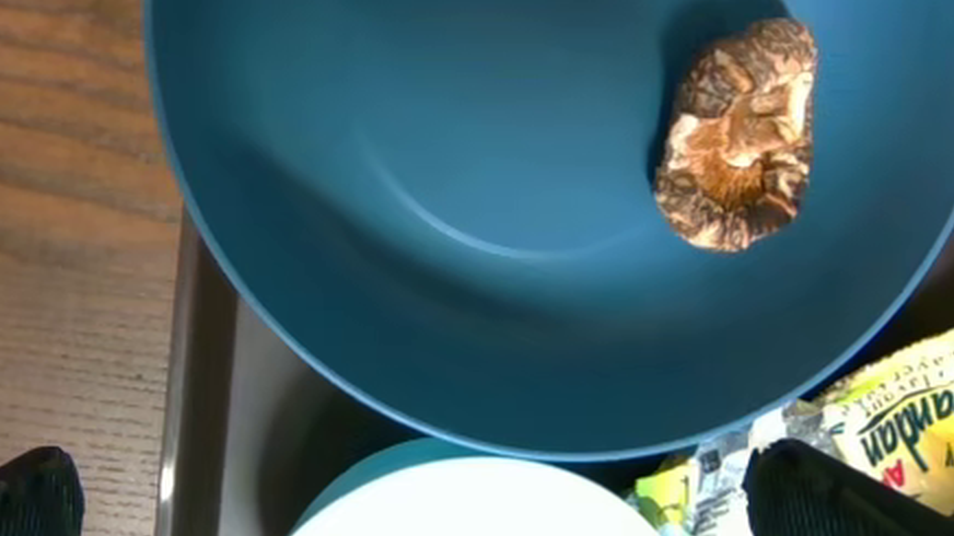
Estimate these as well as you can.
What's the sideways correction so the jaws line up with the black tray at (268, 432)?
Left 42mm
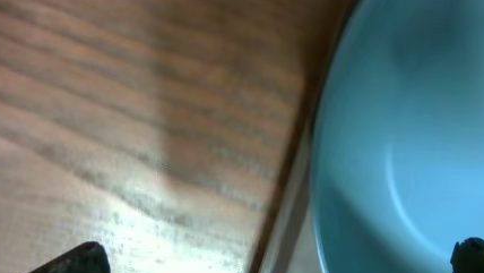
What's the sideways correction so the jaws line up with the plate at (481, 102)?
Right 85mm
